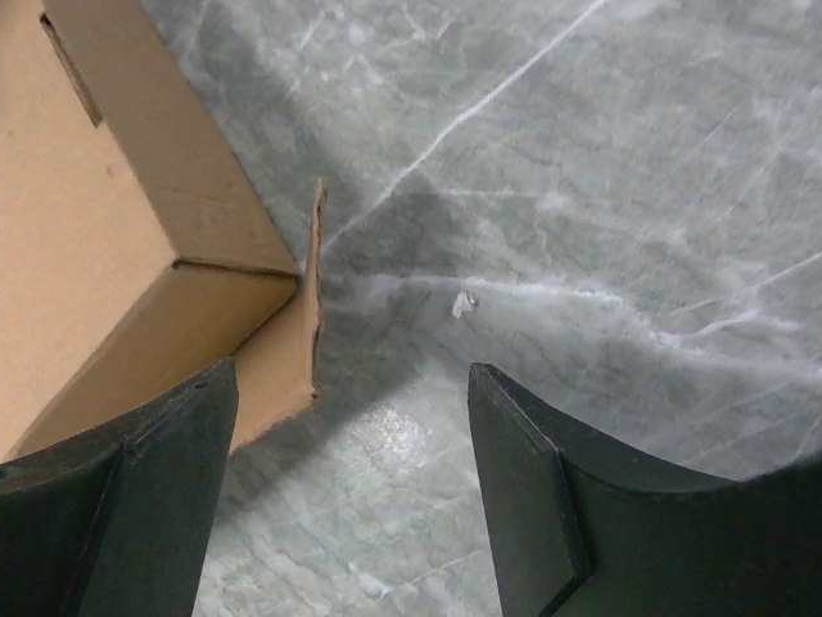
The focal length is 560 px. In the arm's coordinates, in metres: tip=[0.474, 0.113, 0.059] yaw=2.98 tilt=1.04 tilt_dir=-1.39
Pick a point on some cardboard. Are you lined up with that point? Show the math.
Cardboard: at (59, 262)
Going straight down, the gripper lands at: (426, 370)
Gap right in the image ≈ -0.108 m
Gap up in the image ≈ 0.037 m
Image right, in the arm's axes = (cos(yaw), sin(yaw)) = (cos(2.98), sin(2.98)) = (-0.987, 0.161)
Image up, in the arm's axes = (-sin(yaw), cos(yaw)) = (-0.161, -0.987)
Move = gap right × image right + gap up × image up = -0.108 × (-0.987, 0.161) + 0.037 × (-0.161, -0.987) = (0.101, -0.054) m
Goal = tip + move = (0.474, 0.113) + (0.101, -0.054) = (0.575, 0.059) m
Distance to move = √(0.101² + (-0.054)²) = 0.115 m
Lined up (within 0.02 m)? 0.115 ≥ 0.02, so no
